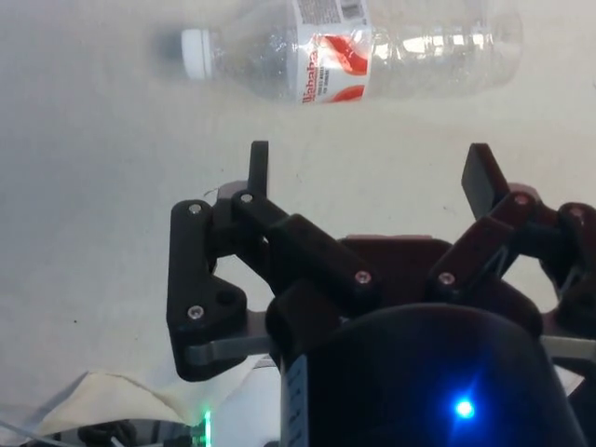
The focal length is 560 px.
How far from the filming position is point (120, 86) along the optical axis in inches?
16.56

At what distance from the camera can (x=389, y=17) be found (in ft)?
1.213

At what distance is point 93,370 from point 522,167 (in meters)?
0.499

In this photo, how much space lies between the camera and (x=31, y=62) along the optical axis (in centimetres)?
40.0

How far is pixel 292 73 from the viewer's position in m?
0.366

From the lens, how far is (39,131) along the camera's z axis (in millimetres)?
436

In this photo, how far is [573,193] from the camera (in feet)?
1.847

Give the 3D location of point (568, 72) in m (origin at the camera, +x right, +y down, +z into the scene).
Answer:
(0.220, -0.132, 0.469)

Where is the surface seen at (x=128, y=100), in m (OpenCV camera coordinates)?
(-0.129, -0.101, 0.429)

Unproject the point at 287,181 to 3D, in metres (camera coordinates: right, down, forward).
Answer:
(-0.011, -0.047, 0.501)

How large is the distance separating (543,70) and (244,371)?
1.399ft

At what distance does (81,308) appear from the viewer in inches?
22.48

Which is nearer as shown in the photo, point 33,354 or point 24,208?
point 24,208

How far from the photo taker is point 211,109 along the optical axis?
444mm

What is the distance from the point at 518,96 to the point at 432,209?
0.420ft

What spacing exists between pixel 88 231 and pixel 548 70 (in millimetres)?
414

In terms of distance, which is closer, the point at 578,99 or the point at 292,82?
the point at 292,82

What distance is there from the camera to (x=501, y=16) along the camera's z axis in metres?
0.421

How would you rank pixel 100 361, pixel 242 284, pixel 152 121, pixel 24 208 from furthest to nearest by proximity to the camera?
pixel 100 361
pixel 242 284
pixel 24 208
pixel 152 121

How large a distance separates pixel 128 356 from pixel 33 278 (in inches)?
5.79

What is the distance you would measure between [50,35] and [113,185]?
0.130 m

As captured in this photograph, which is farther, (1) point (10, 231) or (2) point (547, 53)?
(1) point (10, 231)

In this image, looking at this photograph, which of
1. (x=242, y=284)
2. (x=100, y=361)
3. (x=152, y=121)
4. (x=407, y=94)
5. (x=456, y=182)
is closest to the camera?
(x=407, y=94)
